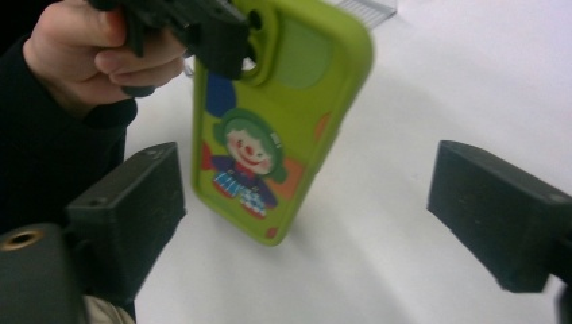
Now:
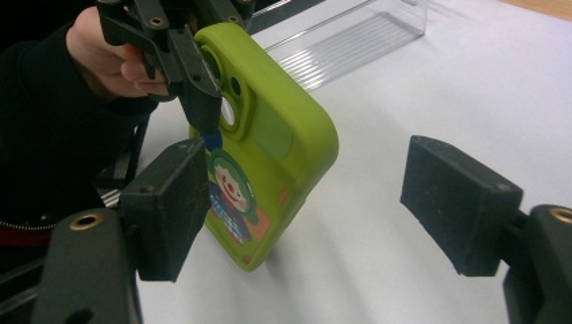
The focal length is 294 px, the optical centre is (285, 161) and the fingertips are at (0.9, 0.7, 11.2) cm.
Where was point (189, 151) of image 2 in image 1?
[156, 158]
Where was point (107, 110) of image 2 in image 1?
[82, 124]
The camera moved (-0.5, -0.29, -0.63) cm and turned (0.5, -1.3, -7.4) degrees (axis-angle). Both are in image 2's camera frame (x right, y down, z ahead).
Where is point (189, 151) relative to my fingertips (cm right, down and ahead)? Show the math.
Same point in image 1: (156, 158)
Lens distortion: small
With the camera's turn undone = (156, 158) rotated by (-0.5, 1.3, 7.4) degrees = (165, 145)
Parallax in x = 165 - 189 = -24 px
Pixels from centre = 165 - 285 = -120 px
Depth = (focal length * move right - pixels from centre * move ahead) / parallax = (294 * (-0.5) - (-120) * (-0.63)) / (-24) = (-147 - 75.6) / (-24) = -222.6 / (-24) = 9.3 cm
Right of the camera = (x - centre x) * depth / focal length = (189 - 285) * 9.3 / 294 = -3.0 cm
Down from the camera = (y - centre y) * depth / focal length = (151 - 161) * 9.3 / 294 = -0.3 cm
Offset = (right, down, depth) - fingertips = (-3.0, -0.3, 9.3) - (0.9, 0.7, 11.2) = (-3.9, -1.0, -1.9) cm
Between the fingers? maybe
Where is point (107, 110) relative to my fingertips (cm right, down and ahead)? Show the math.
Same point in image 1: (82, 124)
Lens distortion: small
With the camera's turn undone = (82, 124) rotated by (-0.5, 1.3, 7.4) degrees = (98, 102)
Parallax in x = 98 - 107 = -9 px, too small to triangulate
Depth by eye ~ 25.6 cm
Right of the camera ~ -15.7 cm
Down from the camera ~ -4.5 cm
Offset = (right, down, depth) - fingertips = (-15.7, -4.5, 25.6) - (0.9, 0.7, 11.2) = (-16.6, -5.2, 14.4) cm
Between the fingers? no
